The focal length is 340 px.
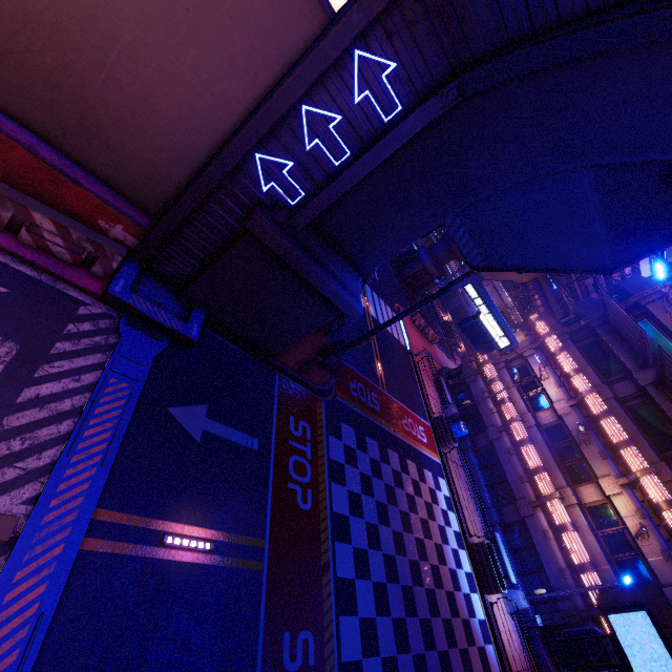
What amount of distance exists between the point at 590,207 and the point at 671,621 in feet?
29.3

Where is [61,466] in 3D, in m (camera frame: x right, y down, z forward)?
(-4.98, 2.37, 6.09)

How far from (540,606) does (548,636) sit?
1.25m

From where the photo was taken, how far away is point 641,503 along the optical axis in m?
17.8

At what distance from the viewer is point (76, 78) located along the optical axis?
6.85 meters

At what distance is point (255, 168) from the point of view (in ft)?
26.0

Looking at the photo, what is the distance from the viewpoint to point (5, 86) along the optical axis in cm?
680

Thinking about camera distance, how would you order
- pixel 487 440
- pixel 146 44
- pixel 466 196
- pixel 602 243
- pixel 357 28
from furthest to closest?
pixel 487 440, pixel 602 243, pixel 466 196, pixel 146 44, pixel 357 28

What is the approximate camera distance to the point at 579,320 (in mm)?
24703

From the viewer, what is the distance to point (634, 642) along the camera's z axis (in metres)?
4.80

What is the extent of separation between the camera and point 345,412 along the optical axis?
1502cm

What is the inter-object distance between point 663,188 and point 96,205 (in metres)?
14.4

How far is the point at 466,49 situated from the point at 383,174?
274cm

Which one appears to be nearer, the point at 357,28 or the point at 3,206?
the point at 357,28

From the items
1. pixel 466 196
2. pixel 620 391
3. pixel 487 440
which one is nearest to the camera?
pixel 466 196

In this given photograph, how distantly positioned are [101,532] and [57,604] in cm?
106

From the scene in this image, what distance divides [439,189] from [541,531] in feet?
69.0

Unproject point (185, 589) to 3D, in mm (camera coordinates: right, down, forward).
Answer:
(-3030, 5100, 6758)

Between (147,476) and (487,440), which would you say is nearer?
(147,476)

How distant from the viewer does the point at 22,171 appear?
7.50 metres

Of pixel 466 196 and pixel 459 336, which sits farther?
pixel 459 336

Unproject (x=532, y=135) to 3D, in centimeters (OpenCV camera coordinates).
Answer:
(423, -430, 722)

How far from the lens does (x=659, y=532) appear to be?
1680 centimetres
